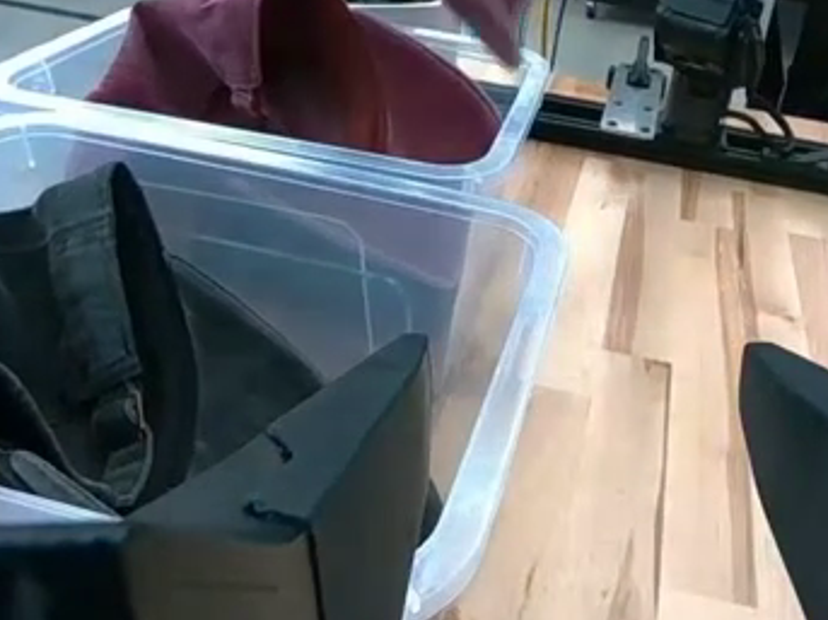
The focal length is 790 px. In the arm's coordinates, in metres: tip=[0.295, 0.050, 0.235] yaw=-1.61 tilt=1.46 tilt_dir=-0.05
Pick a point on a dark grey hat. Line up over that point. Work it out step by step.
Dark grey hat: pixel (13, 338)
Going straight down, the gripper lands: below the picture
Offset right in the picture ≈ -0.201 m
Offset up in the picture ≈ 0.165 m
Picture right, in the arm's axes = (cos(yaw), sin(yaw)) = (cos(-1.61), sin(-1.61)) = (-0.039, -0.999)
Picture up, in the arm's axes = (-sin(yaw), cos(yaw)) = (0.999, -0.039)
Move = offset right · picture right + offset up · picture up = -0.201 · (-0.039, -0.999) + 0.165 · (0.999, -0.039) = (0.173, 0.194) m
Goal = tip + move = (0.295, 0.050) + (0.173, 0.194) = (0.468, 0.244) m
Length of the move = √(0.173² + 0.194²) = 0.260 m
Lined up before the move (within 0.02 m)? 0.260 ≥ 0.02, so no
